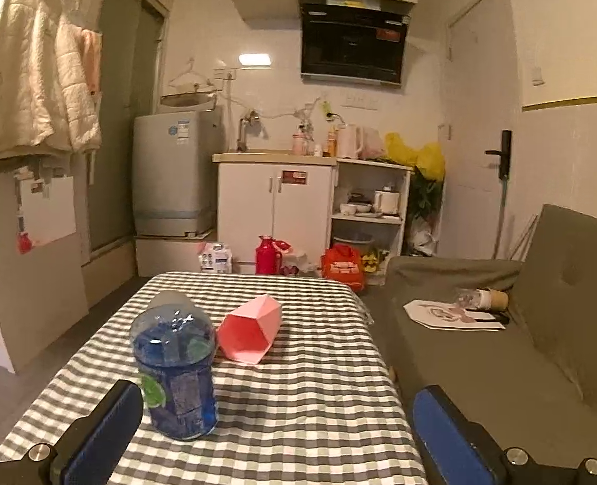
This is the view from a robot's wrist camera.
Check whether the distance from the camera to the spot at pixel (x=539, y=277) exceeds 200 cm. Yes or no? no
The spot at pixel (x=282, y=131) from the spot at pixel (x=12, y=343), distance, in cm? A rough figure will do. Just the number. 212
Camera-to-spot at pixel (x=532, y=341) range, in cm? A rough figure will do. Just the number. 84
